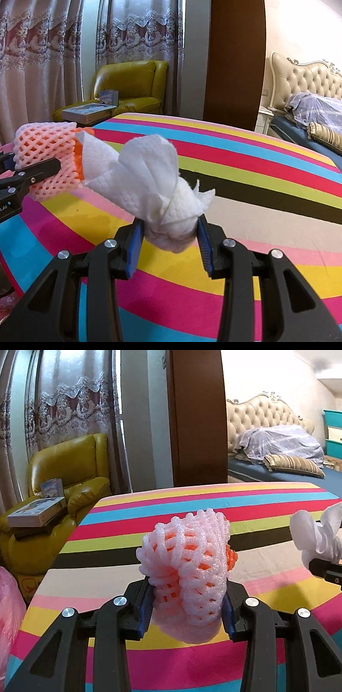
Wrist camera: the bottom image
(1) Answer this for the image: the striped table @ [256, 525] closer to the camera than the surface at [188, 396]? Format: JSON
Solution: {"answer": true}
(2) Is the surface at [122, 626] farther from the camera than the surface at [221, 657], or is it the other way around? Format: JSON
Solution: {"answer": "surface at [221, 657]"}
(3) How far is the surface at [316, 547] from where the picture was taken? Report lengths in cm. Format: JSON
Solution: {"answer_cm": 10.1}
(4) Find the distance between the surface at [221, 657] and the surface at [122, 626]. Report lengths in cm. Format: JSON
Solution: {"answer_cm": 11.5}
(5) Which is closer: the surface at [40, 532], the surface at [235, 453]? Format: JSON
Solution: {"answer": "surface at [40, 532]"}
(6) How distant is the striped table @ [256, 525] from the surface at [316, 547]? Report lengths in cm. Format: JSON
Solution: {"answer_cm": 20.6}
